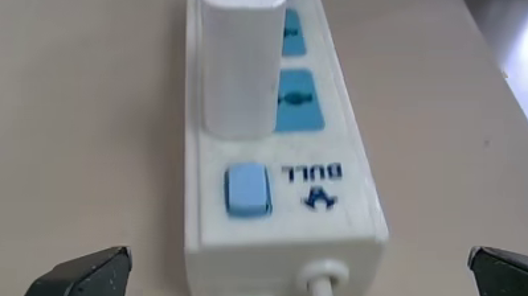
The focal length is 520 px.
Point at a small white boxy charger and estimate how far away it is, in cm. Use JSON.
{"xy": [244, 36], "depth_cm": 13.6}
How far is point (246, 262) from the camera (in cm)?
14.9
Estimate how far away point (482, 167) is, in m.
0.216
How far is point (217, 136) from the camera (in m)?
0.165
